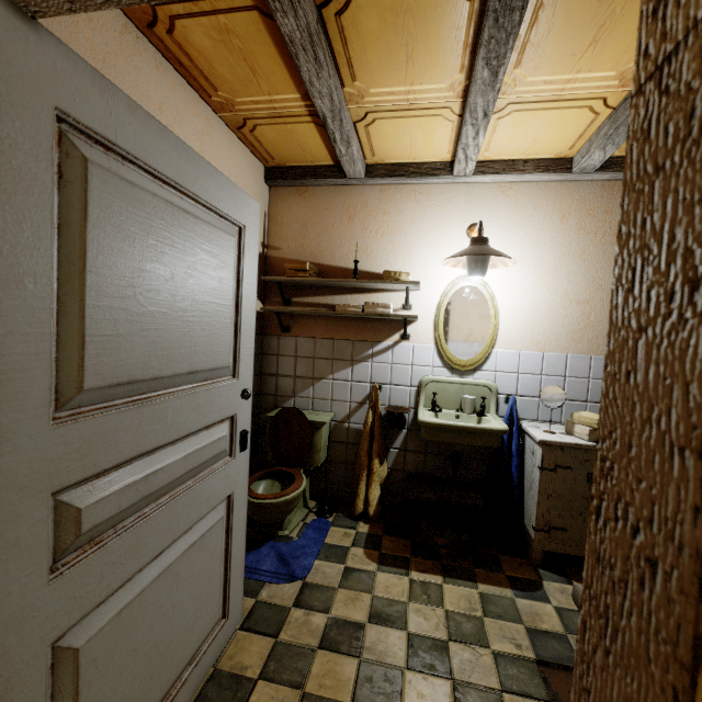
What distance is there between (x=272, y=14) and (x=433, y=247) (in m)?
1.87

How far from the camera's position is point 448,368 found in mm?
2947

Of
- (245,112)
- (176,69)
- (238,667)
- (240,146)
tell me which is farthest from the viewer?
(240,146)

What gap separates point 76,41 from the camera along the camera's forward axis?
55.4 inches

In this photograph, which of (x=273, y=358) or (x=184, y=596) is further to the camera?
(x=273, y=358)

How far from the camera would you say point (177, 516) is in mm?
1240

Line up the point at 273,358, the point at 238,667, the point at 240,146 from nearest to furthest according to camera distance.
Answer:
the point at 238,667, the point at 240,146, the point at 273,358

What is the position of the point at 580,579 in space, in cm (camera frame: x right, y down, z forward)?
(151, 151, 231)

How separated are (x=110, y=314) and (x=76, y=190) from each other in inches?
11.6

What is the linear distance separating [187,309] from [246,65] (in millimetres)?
1538

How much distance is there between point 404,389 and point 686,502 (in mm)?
2678

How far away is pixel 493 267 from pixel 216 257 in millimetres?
2180

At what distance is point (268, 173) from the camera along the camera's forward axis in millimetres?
3062

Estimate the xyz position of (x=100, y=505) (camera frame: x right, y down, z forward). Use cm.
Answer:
(-66, 41, 93)

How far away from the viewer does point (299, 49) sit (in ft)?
5.28

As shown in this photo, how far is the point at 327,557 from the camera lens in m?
2.38

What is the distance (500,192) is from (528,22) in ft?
4.47

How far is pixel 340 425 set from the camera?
124 inches

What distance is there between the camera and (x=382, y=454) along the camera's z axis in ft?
9.76

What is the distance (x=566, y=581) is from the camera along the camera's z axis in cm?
228

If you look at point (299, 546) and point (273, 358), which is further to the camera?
point (273, 358)

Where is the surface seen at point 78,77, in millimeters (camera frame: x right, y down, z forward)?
(-615, -618, 792)
